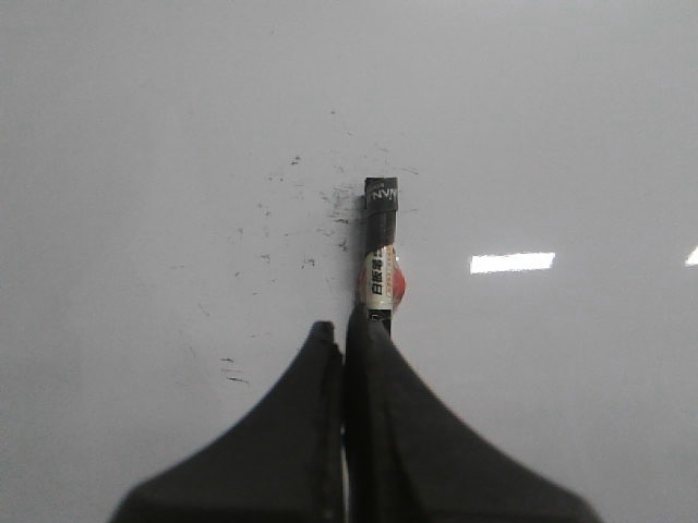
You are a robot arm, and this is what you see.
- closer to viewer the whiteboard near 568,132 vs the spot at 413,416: spot at 413,416
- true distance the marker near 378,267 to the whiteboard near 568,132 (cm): 16.1
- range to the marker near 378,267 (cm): 32.3
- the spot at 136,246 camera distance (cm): 35.3
